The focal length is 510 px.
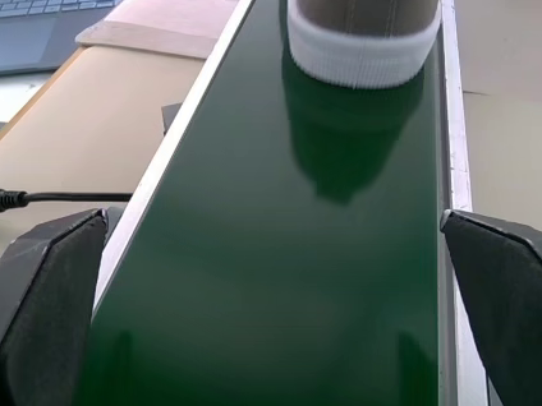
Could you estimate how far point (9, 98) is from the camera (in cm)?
42.2

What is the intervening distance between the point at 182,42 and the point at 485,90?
191mm

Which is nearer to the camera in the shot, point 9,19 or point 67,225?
point 67,225

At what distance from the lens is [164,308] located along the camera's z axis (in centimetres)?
11.4

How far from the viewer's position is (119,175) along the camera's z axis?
0.249m

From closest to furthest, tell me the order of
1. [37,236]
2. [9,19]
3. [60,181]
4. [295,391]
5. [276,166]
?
[37,236] < [295,391] < [276,166] < [60,181] < [9,19]

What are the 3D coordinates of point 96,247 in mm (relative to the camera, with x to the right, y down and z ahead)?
(-34, 9, 97)

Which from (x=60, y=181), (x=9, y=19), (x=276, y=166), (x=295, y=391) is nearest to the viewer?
(x=295, y=391)

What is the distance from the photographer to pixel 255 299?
4.60 inches

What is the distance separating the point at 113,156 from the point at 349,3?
0.149 metres

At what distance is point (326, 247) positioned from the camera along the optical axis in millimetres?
128

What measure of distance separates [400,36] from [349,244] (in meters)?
0.082

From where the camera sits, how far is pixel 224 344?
0.109m

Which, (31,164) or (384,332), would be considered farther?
(31,164)

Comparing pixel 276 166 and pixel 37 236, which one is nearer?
pixel 37 236

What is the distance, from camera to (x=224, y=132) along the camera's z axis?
159 millimetres

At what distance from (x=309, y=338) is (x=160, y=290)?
0.037 m

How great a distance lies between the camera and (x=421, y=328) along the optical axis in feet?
0.370

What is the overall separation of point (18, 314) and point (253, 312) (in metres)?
0.060

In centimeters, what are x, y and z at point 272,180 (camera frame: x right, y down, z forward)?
(0.0, -0.6, 14.4)

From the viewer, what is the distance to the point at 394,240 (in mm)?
130

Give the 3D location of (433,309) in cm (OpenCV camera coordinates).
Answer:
(3.6, 2.4, 11.6)

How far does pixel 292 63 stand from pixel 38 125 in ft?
0.556
